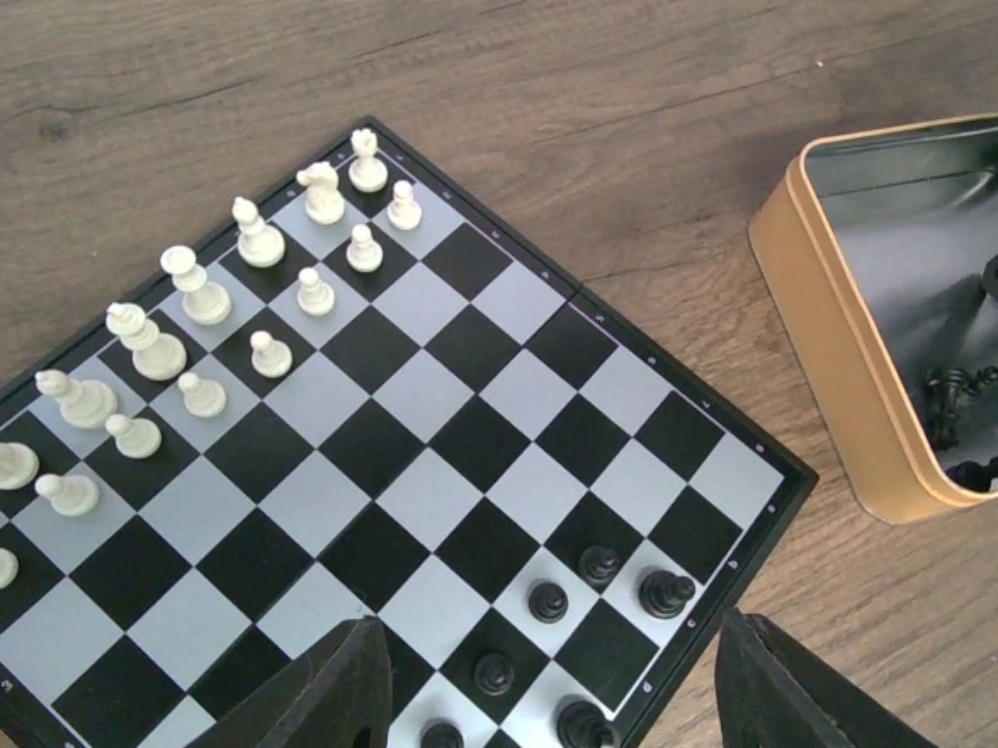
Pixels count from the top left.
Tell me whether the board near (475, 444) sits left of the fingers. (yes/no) Yes
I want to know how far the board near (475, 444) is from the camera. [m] 0.286
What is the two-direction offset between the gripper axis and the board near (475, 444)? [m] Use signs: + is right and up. -0.033, -0.061
